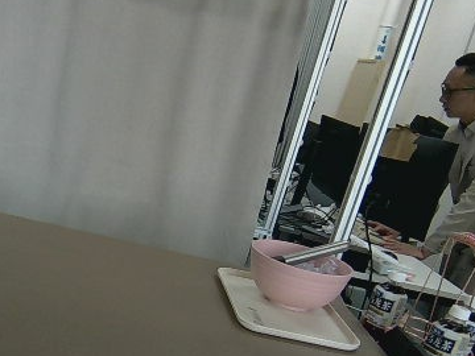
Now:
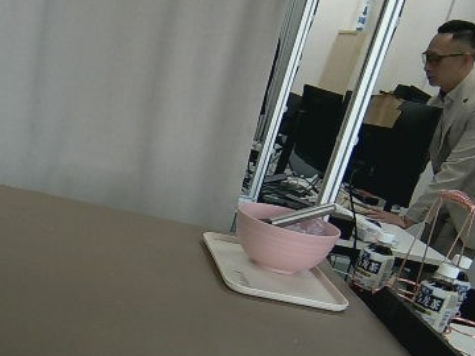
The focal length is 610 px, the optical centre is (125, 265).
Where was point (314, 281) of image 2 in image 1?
[327, 319]
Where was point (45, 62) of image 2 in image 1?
[66, 96]
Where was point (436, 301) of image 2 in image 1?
[447, 342]
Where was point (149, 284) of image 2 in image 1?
[163, 321]
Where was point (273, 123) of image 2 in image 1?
[291, 151]
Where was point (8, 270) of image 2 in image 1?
[27, 307]
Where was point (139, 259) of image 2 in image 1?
[153, 295]
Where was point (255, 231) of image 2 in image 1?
[268, 268]
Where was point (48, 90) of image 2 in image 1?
[68, 123]
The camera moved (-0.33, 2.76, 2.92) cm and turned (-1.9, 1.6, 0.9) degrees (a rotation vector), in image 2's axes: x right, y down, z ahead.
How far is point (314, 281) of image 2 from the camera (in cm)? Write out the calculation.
In image 1: (327, 319)
Lens distortion: small
Without the rotation = (327, 319) rotated by (1.9, -1.6, -0.9) degrees = (308, 295)
Disparity in y = 295 - 281 = 14 px
Pixels from centre = 295 - 265 = 30 px
Depth = (focal length * move down - pixels from centre * move ahead) / disparity = (610 * 2.76 - 30 * 2.92) / 14 = (1683.6 - 87.6) / 14 = 1596 / 14 = 114.0 cm
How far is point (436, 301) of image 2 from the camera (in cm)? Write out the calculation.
In image 1: (447, 342)
Lens distortion: small
Without the rotation = (447, 342) rotated by (1.9, -1.6, -0.9) degrees = (425, 316)
Disparity in y = 316 - 301 = 15 px
Pixels from centre = 316 - 265 = 51 px
Depth = (focal length * move down - pixels from centre * move ahead) / disparity = (610 * 2.76 - 51 * 2.92) / 15 = (1683.6 - 148.92) / 15 = 1534.68 / 15 = 102.3 cm
